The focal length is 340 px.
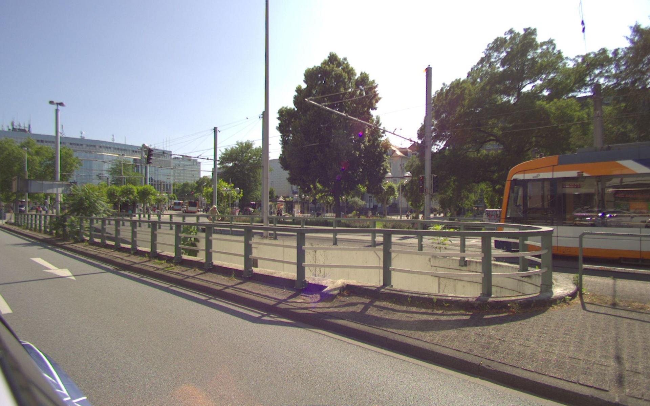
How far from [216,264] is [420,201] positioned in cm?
3632

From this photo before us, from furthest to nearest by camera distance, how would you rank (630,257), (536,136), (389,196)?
(389,196)
(536,136)
(630,257)

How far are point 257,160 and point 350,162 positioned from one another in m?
43.0

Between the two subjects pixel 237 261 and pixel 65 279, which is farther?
pixel 237 261

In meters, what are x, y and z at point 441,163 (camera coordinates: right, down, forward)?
(12.25, -3.69, 33.90)

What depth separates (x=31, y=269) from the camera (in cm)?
910

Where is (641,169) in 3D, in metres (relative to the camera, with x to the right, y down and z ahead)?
(8.68, -0.86, 9.12)

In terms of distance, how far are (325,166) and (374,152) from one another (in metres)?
4.40

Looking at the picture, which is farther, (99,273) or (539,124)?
(539,124)

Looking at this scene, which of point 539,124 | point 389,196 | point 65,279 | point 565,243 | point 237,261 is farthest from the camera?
point 389,196

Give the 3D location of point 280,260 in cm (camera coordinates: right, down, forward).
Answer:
(-146, 209, 1237)

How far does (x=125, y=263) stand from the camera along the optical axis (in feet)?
31.6

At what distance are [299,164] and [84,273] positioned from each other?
2122 cm

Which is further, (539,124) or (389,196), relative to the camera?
(389,196)

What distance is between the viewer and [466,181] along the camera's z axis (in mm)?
32590

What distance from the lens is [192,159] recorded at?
25.4 m

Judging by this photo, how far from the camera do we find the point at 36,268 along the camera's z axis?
366 inches

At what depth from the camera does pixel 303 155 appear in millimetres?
28208

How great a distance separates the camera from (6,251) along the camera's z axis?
1337cm

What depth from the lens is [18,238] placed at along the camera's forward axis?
2045cm

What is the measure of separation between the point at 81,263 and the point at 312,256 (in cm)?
730

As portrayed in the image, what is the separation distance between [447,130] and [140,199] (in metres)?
46.8

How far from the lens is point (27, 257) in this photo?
11.7m
